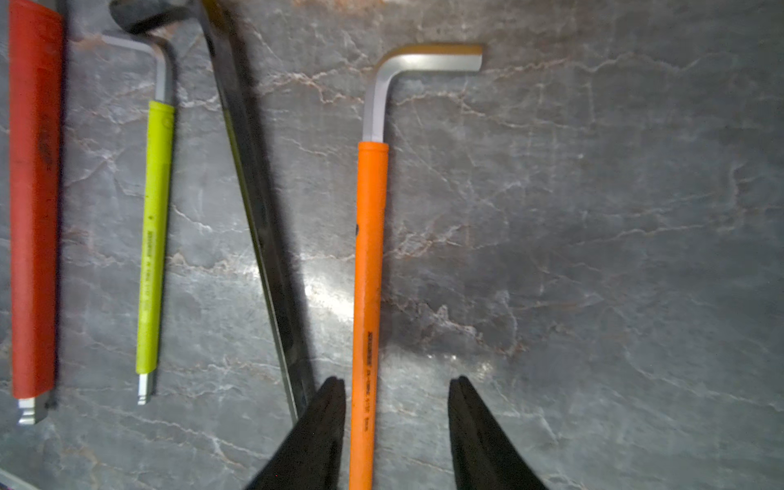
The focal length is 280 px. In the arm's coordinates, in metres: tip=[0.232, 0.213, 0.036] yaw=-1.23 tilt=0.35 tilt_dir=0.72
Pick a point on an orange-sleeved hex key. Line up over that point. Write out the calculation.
Orange-sleeved hex key: pixel (417, 56)
Spot straight below the gripper: (402, 352)
Gap right in the image: about 0.006 m
Gap up in the image: about 0.108 m
Image right, in the arm's axes = (cos(yaw), sin(yaw)) = (cos(-1.23), sin(-1.23)) = (0.334, -0.942)
Image up, in the arm's axes = (-sin(yaw), cos(yaw)) = (0.942, 0.334)
Move = gap right * image right + gap up * image up = 0.006 * (0.334, -0.942) + 0.108 * (0.942, 0.334) = (0.104, 0.030) m
Target = tip + move = (0.232, 0.213) + (0.104, 0.030) = (0.336, 0.243) m
Distance to move = sqrt(0.104^2 + 0.030^2) = 0.108 m
Already lined up (within 0.02 m)? 0.108 >= 0.02, so no
